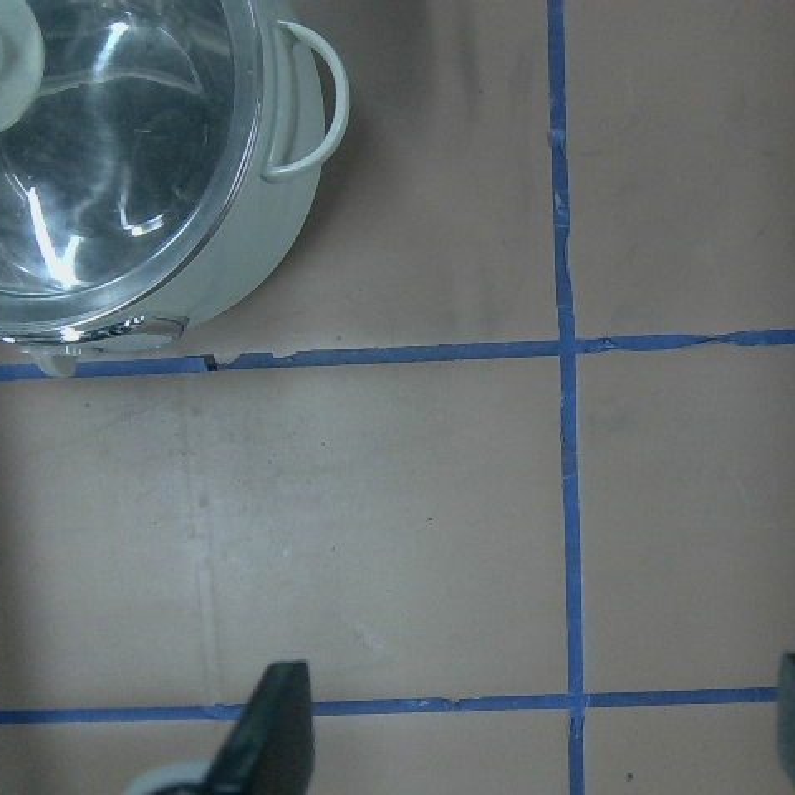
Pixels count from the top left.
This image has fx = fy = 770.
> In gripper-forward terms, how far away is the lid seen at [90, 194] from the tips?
Approx. 247 mm
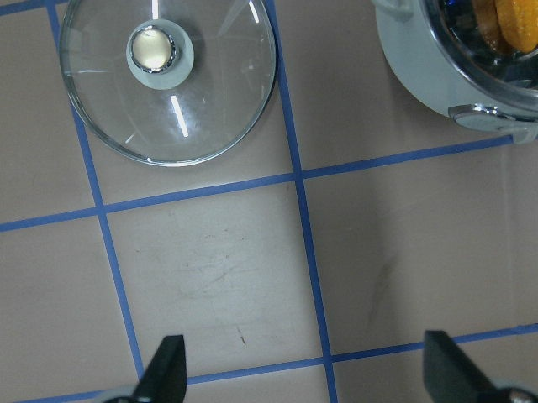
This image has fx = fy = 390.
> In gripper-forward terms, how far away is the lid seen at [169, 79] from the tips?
Approx. 259 mm
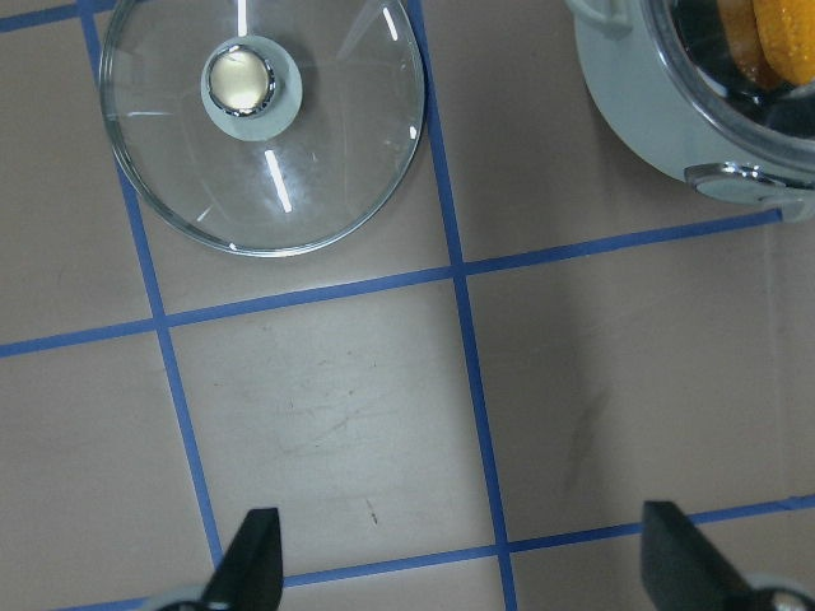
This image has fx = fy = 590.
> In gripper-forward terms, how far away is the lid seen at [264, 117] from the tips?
Approx. 257 mm
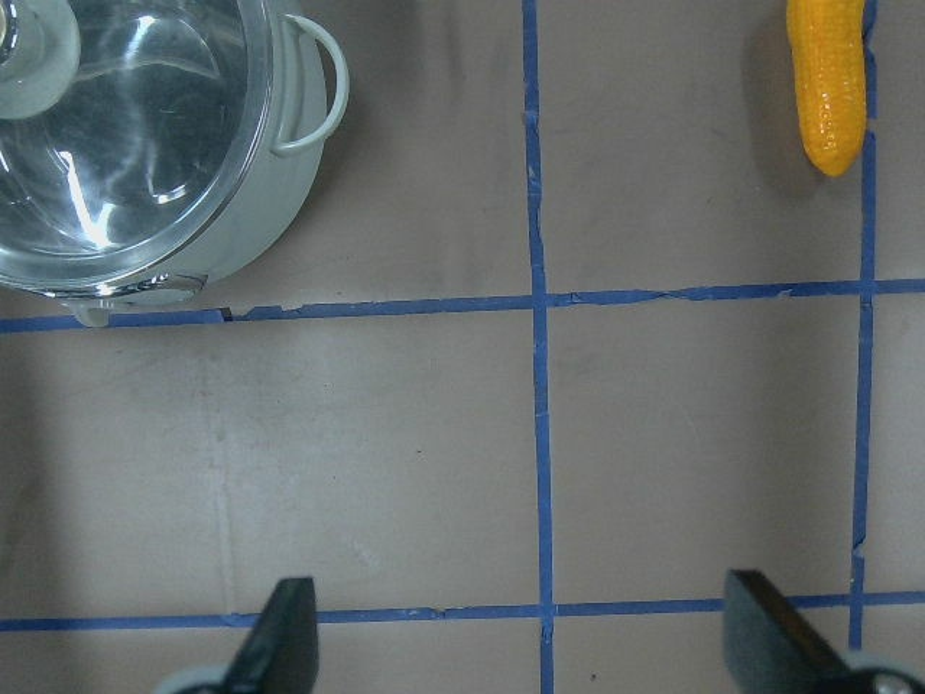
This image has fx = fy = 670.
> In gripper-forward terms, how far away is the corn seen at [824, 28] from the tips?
Approx. 289 mm
